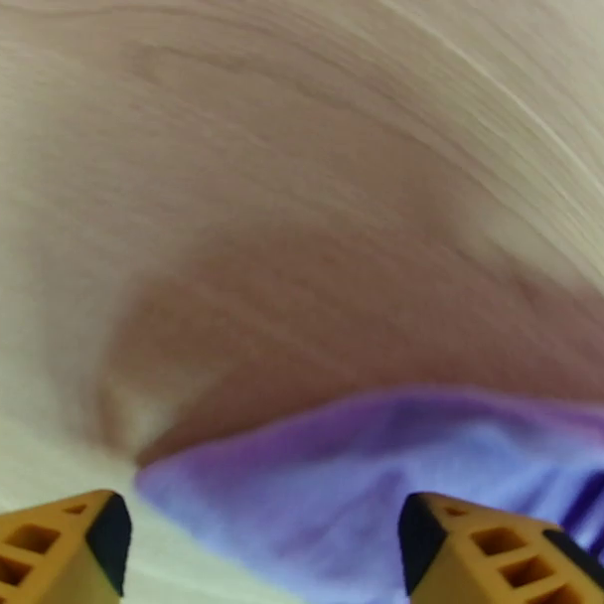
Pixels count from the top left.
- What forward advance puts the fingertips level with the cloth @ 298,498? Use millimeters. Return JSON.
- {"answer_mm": 14}
